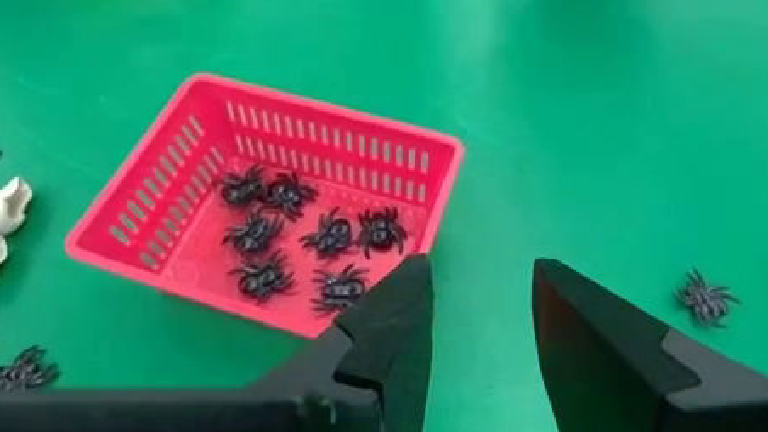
- Determine the vertical component, in the gripper camera image, of the spider located at x=705, y=295's offset from the gripper's pointing line.
A) down: 10.4 centimeters
B) up: 10.4 centimeters
- A) down: 10.4 centimeters
- Is the target, the spider located at x=705, y=295, left or right of where the fingers are?
A) right
B) left
- A) right
- Along the approach vector, what's the offset from the TCP to the spider located at x=705, y=295?
A) 8.0 centimeters
B) 67.1 centimeters
C) 16.2 centimeters
D) 33.0 centimeters
- C) 16.2 centimeters
